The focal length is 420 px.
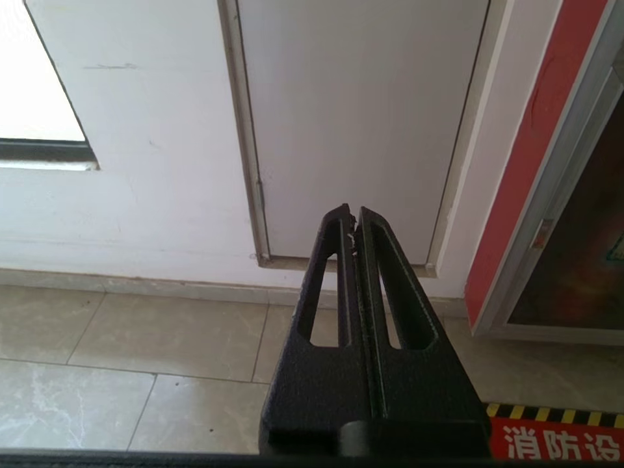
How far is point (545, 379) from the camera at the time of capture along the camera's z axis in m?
1.228

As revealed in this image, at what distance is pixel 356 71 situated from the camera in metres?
0.920

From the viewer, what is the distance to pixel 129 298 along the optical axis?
1501 millimetres

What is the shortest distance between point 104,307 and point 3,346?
1.064 feet

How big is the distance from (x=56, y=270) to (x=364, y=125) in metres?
1.199

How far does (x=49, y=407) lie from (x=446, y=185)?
129.2cm

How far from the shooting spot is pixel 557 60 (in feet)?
2.519

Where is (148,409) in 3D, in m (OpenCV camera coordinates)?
(-0.469, 0.505, 1.211)

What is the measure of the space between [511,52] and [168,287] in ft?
4.005

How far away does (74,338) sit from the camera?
139.4cm

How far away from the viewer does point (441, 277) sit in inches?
51.19

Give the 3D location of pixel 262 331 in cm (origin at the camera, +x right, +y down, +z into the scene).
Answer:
(-16.1, 31.9, 138.5)

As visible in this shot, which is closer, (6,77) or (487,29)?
(487,29)

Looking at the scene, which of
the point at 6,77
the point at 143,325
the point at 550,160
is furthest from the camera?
the point at 143,325

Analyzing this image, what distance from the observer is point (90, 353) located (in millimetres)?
1352

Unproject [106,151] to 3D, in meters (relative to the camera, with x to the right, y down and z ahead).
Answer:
(-0.532, -0.215, 1.101)

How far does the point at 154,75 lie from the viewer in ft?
3.097

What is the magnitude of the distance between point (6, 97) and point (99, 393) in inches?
33.86

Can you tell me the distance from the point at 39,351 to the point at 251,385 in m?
0.715

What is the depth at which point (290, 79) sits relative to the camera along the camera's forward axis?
950 millimetres

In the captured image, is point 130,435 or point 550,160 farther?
point 130,435

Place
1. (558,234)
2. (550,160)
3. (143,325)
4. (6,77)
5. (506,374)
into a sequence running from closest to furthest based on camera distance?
(550,160), (558,234), (6,77), (506,374), (143,325)

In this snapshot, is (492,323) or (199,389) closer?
(492,323)
